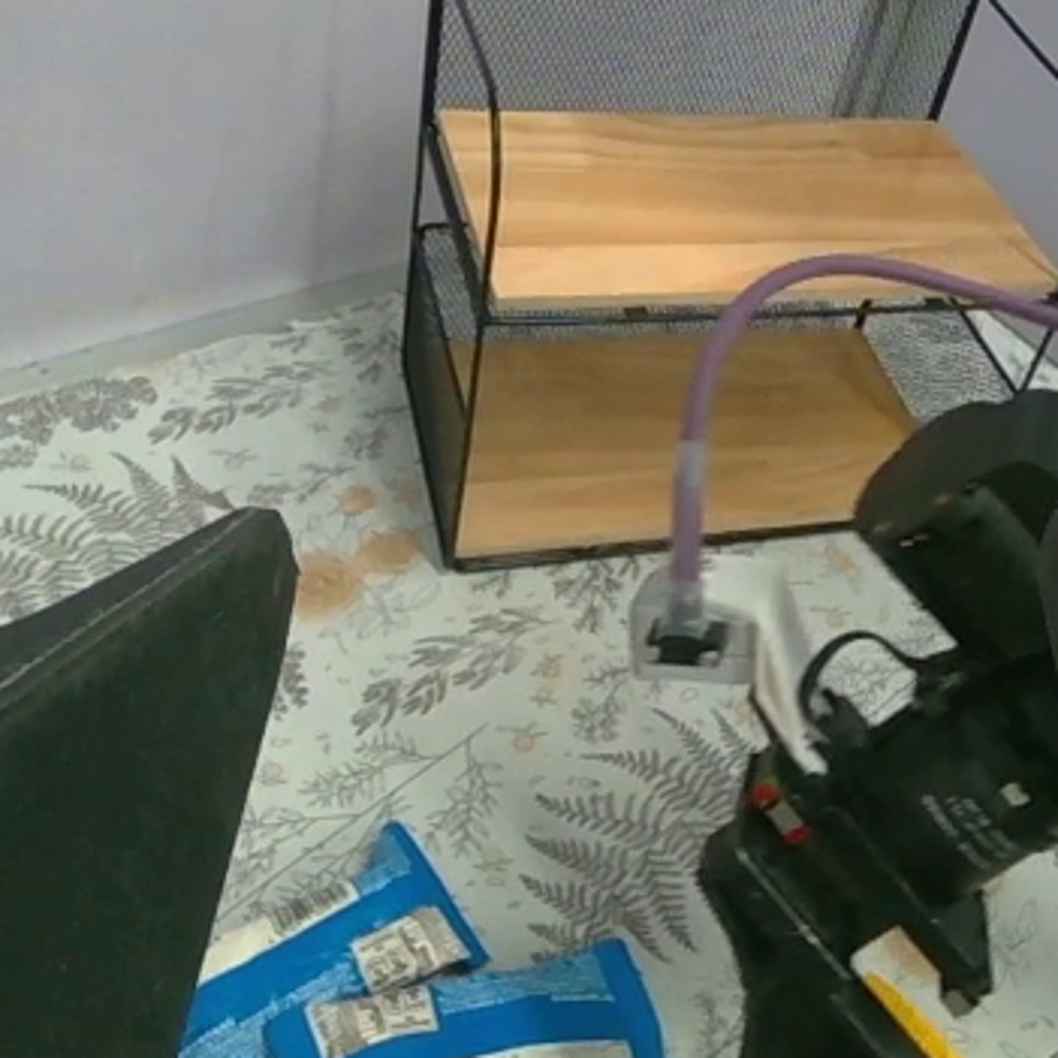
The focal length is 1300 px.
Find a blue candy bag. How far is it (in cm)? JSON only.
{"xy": [556, 1014], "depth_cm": 46.7}
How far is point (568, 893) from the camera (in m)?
0.52
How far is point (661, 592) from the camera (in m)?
0.40
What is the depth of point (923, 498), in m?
0.35
